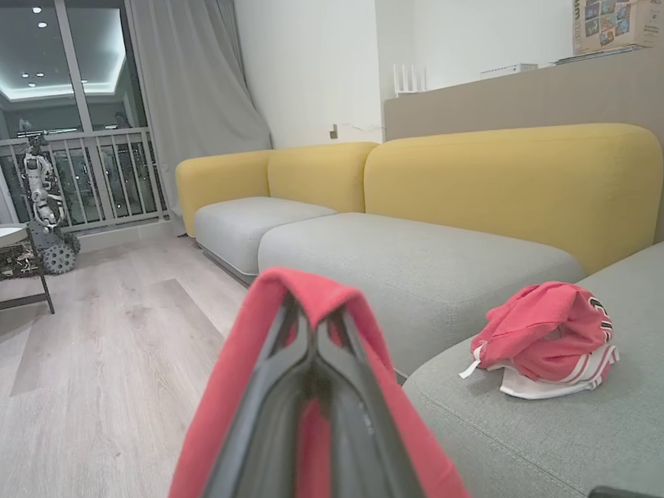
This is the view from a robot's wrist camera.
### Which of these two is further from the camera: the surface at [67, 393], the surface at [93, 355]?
The more distant is the surface at [93, 355].

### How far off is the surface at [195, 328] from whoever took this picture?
5.5 ft or so.

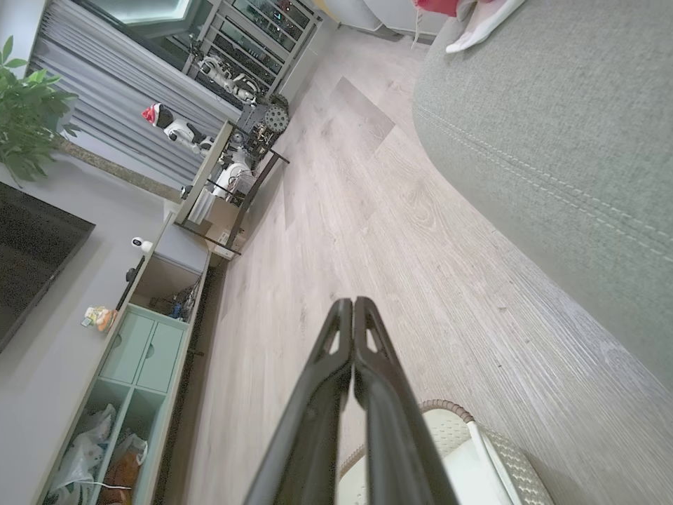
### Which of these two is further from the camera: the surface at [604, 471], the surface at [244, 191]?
The more distant is the surface at [244, 191].

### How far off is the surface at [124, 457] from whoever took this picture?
4.8 ft or so.

